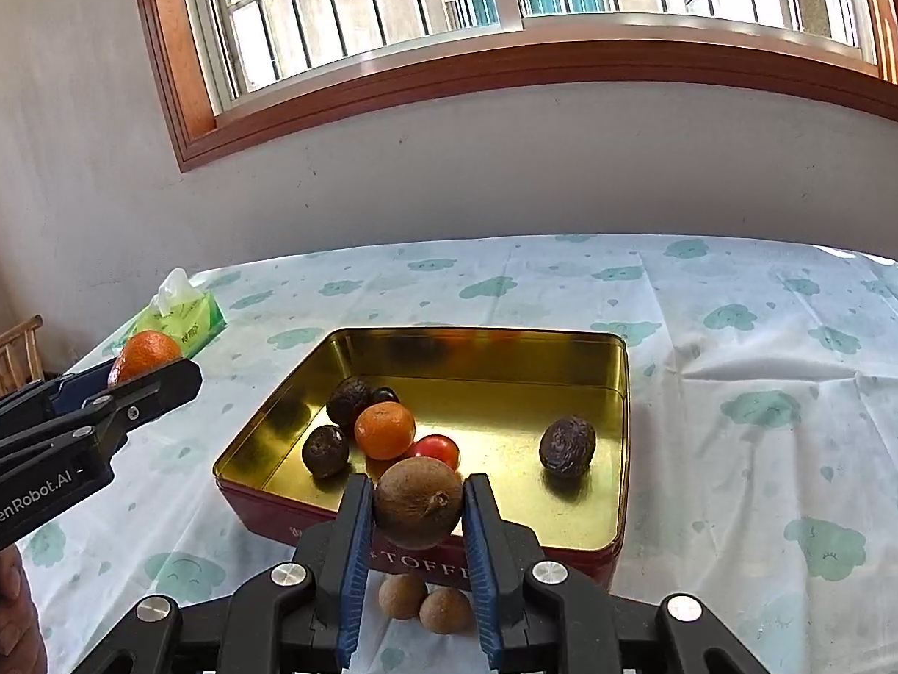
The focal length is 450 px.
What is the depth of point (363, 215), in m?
0.810
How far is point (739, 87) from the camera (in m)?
0.433
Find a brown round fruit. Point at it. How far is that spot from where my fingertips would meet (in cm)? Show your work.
Where the fingertips would meet: pixel (420, 498), depth: about 12.9 cm
Brown round fruit: pixel (417, 495), depth: about 10.8 cm
Forward = object depth - fingertip depth = 10.8 - 12.9 = -2.1 cm
Right of the fingertips: about -0.1 cm
Down from the fingertips: about -0.7 cm
Straight-line distance = sqrt(forward^2 + right^2 + down^2) = sqrt((-2.1)^2 + (-0.1)^2 + (-0.7)^2) = 2.2 cm
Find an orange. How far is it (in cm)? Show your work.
Pixel: (384, 428)
Opposite edges: (355, 431), (415, 431)
Apparent size = 415 - 355 = 60 px
Actual size: about 4.0 cm
Depth = focal length * actual size / apparent size = 450 * 4.0 / 60 = 30.0 cm
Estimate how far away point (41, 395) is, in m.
0.157
